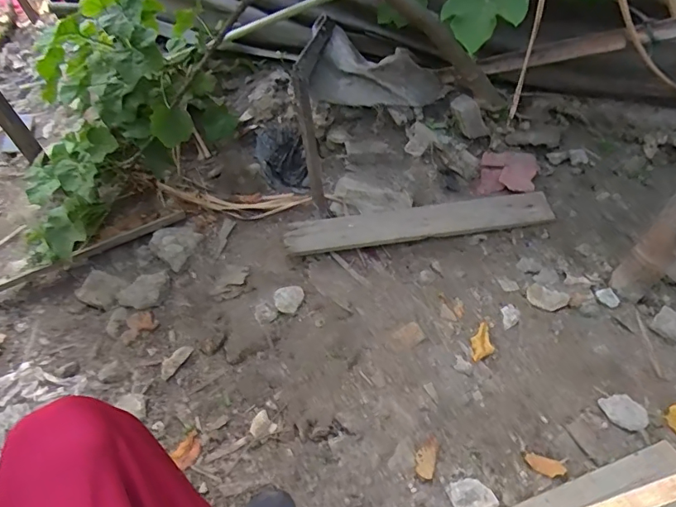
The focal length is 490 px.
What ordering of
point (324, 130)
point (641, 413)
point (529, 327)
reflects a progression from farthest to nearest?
point (324, 130) > point (529, 327) > point (641, 413)

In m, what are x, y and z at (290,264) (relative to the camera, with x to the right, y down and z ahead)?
(-0.106, 0.024, 1.080)

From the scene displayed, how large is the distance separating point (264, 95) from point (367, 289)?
731 millimetres

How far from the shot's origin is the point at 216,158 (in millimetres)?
1354

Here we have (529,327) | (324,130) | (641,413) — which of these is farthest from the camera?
(324,130)

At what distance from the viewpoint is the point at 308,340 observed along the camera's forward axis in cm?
98.9

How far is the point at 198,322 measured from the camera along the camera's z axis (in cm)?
104.5

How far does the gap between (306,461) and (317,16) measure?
45.00 inches

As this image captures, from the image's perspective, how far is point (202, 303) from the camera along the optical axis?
1074mm

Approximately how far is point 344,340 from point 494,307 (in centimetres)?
30.3

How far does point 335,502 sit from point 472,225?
25.24 inches

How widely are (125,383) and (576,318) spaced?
2.964ft

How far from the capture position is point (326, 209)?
1146mm

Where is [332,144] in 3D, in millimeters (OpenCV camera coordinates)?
(-17, -294, 1309)

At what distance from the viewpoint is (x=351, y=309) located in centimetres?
100.4

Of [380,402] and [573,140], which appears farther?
[573,140]

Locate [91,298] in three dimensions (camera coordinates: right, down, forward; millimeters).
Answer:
(-587, 106, 1132)

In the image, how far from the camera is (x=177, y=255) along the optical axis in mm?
1129

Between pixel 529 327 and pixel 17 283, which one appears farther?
pixel 17 283

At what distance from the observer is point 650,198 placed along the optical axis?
110.7 centimetres

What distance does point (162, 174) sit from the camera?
133.2 cm

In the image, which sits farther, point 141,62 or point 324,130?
point 324,130

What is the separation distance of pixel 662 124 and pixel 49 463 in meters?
1.303
